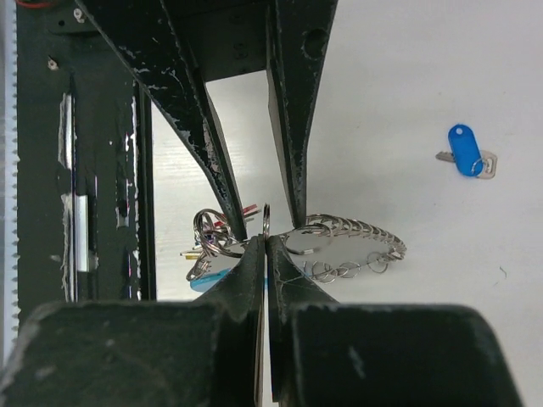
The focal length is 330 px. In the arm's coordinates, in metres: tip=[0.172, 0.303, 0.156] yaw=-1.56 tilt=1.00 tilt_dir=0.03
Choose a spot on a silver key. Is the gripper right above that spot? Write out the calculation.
Silver key: at (489, 158)
Going straight down, the gripper lands at: (273, 241)
Offset right in the picture: about 0.193 m
Offset up in the picture: about 0.074 m
Picture right, in the arm's axes = (cos(yaw), sin(yaw)) = (cos(-1.56), sin(-1.56)) = (0.011, -1.000)
Picture up, in the arm's axes = (-sin(yaw), cos(yaw)) = (1.000, 0.011)
Move = offset right * picture right + offset up * picture up = 0.193 * (0.011, -1.000) + 0.074 * (1.000, 0.011) = (0.076, -0.192) m
New position = tip + move = (0.172, 0.303) + (0.076, -0.192) = (0.248, 0.111) m
Length of the move = sqrt(0.076^2 + (-0.192)^2) = 0.206 m
Lined up (within 0.02 m)? 0.206 >= 0.02, so no
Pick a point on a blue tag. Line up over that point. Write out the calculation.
Blue tag: at (468, 160)
Going straight down, the gripper lands at: (273, 241)
Offset right in the picture: about 0.173 m
Offset up in the picture: about 0.071 m
Picture right, in the arm's axes = (cos(yaw), sin(yaw)) = (cos(-1.56), sin(-1.56)) = (0.011, -1.000)
Picture up, in the arm's axes = (-sin(yaw), cos(yaw)) = (1.000, 0.011)
Move = offset right * picture right + offset up * picture up = 0.173 * (0.011, -1.000) + 0.071 * (1.000, 0.011) = (0.073, -0.172) m
New position = tip + move = (0.172, 0.303) + (0.073, -0.172) = (0.245, 0.131) m
Length of the move = sqrt(0.073^2 + (-0.172)^2) = 0.187 m
Lined up to begin with (within 0.02 m)? 0.187 >= 0.02, so no
